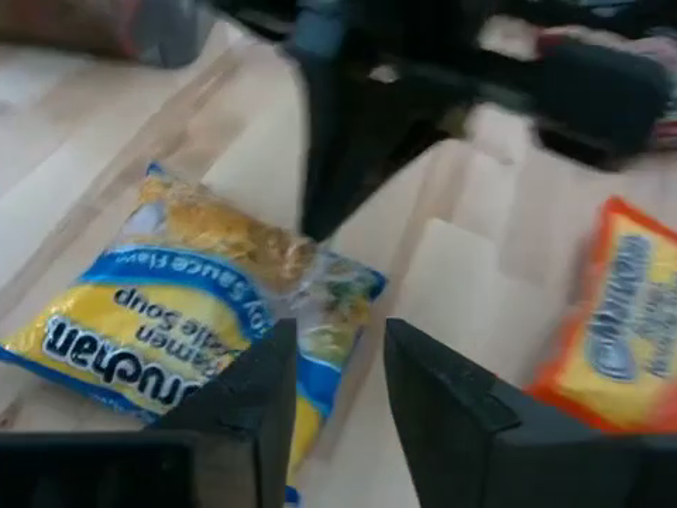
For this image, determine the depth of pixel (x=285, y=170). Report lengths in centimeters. 28.3
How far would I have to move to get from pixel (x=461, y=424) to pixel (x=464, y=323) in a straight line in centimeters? 18.0
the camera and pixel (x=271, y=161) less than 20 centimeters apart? no
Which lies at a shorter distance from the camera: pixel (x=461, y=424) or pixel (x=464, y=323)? pixel (x=461, y=424)
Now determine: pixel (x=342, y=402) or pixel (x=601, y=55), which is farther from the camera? pixel (x=342, y=402)
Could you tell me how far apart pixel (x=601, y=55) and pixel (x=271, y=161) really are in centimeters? 18.8
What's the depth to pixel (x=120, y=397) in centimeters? 16.3
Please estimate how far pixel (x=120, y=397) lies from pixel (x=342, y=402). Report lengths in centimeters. 9.3
